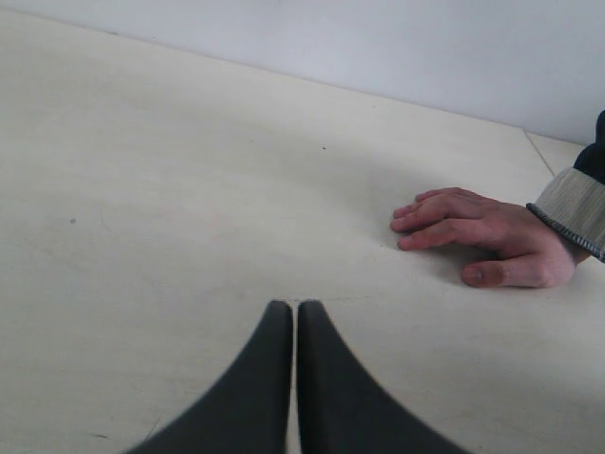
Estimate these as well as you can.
The striped sleeve cuff seen at (573, 209) sits 420 mm from the camera.
The distance of the spot at (468, 393) from the striped sleeve cuff seen at (573, 209) is about 205 mm.
In this image, the depth of the spot at (518, 82) is roughly 659 mm.
The range from the camera to the spot at (590, 399) is 344 mm.
Checking the spot at (21, 268) against the spot at (15, 116), the farther from the camera turns out to be the spot at (15, 116).
The depth of the spot at (468, 393) is 321 mm.
The camera is separated from the spot at (84, 183) by 387 mm.
Looking through the camera, the spot at (12, 330) is about 279 mm away.
